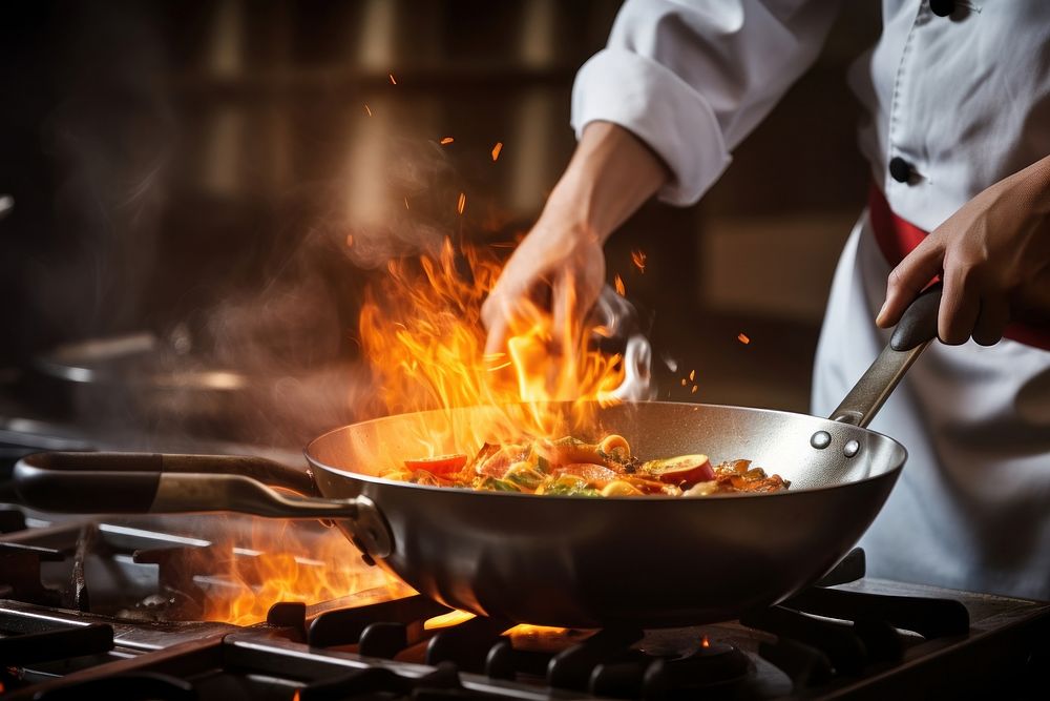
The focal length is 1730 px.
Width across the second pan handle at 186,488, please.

Approximately 2.9 cm.

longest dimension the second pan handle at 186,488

About 18.3 cm.

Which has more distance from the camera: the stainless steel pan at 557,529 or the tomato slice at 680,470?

The tomato slice is deeper.

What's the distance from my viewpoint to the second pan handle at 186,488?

Its depth is about 86.2 cm.

